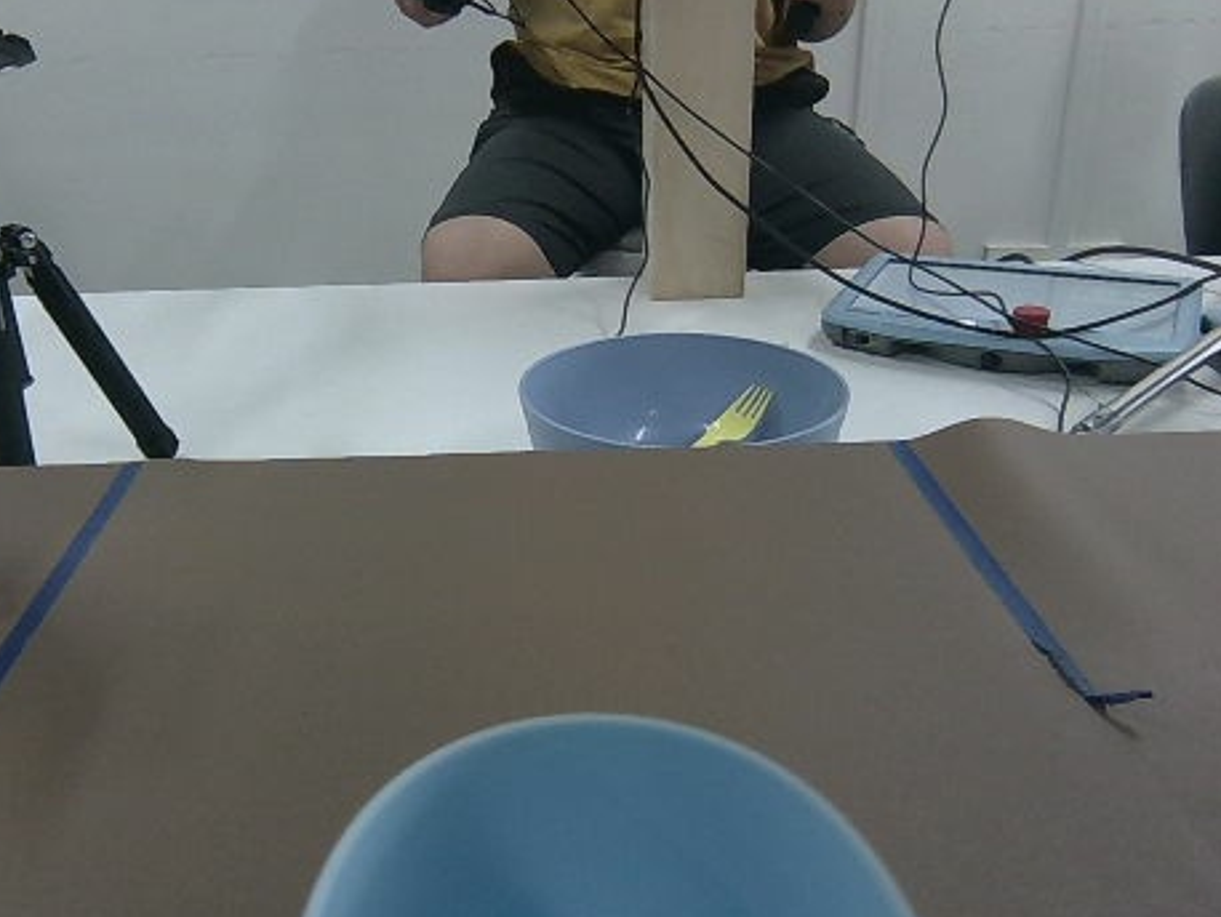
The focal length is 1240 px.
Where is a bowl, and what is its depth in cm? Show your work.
Pixel: (627, 390)
Edges: (520, 394), (846, 385)
Span in pixels = sqrt((846 - 520)**2 + (394 - 385)**2) = 326 px
Actual span ~ 19.6 cm
Depth = focal length * actual span / span in pixels = 1240 * 19.6 / 326 = 74.6 cm
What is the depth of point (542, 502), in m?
0.594
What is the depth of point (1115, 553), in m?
0.534
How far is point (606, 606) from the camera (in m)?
0.507
